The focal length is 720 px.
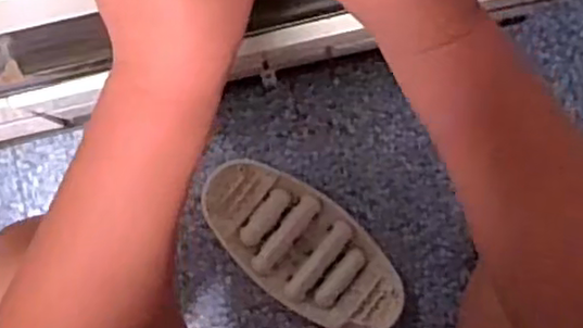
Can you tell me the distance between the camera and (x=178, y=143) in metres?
0.38

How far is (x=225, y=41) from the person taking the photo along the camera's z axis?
36.9 centimetres

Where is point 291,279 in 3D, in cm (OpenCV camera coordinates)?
(0.0, 13.9, 86.6)

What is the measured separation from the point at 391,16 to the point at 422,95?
0.05 meters

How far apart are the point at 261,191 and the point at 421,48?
516 millimetres

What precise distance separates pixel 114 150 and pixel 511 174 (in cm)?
21.4

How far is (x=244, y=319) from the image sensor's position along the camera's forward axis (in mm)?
886

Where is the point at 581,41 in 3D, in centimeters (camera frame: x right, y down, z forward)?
(36.3, -15.3, 91.3)

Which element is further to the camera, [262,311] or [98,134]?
[262,311]

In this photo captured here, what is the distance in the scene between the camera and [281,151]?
35.62 inches

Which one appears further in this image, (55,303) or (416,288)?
(416,288)

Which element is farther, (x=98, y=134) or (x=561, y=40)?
(x=561, y=40)

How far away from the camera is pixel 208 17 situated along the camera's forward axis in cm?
35.2

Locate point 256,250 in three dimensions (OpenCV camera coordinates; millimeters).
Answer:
(-42, 104, 870)

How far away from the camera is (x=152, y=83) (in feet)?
1.20

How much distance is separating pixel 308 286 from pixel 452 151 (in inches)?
19.44

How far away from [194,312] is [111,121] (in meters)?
0.55

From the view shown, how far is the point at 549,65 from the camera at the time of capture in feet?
2.97

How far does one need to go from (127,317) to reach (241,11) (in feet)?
0.57

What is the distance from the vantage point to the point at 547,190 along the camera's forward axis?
1.284ft

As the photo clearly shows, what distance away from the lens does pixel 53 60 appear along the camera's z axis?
22.66 inches
